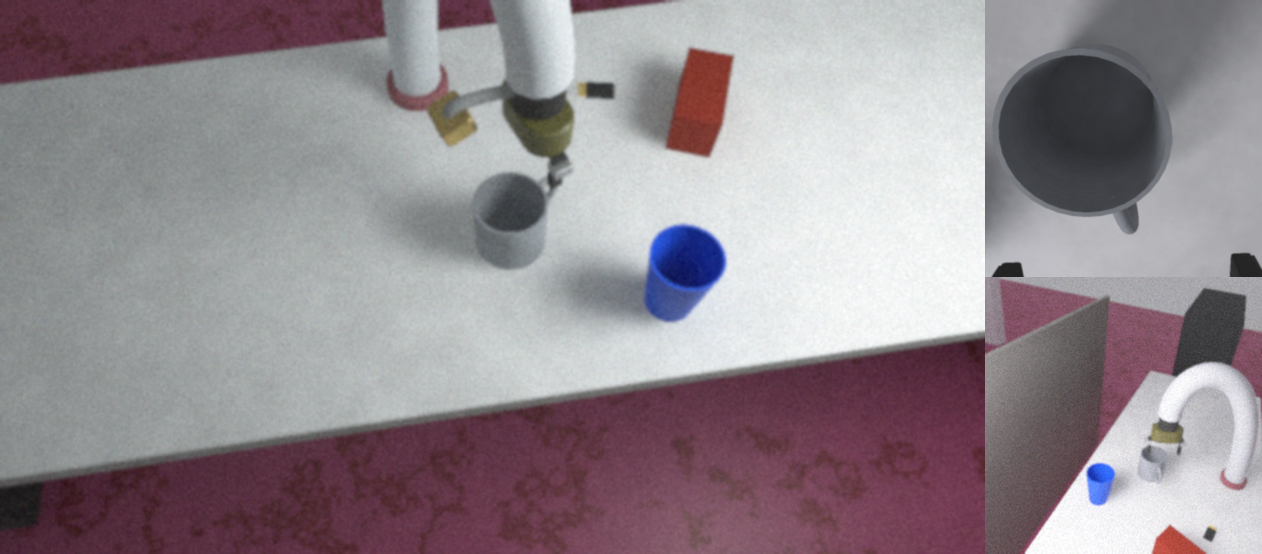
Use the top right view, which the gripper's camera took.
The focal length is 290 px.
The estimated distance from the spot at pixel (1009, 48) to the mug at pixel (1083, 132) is 81 millimetres.
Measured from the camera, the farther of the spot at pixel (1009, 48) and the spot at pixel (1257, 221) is the spot at pixel (1257, 221).
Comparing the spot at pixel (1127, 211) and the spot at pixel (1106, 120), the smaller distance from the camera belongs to the spot at pixel (1127, 211).
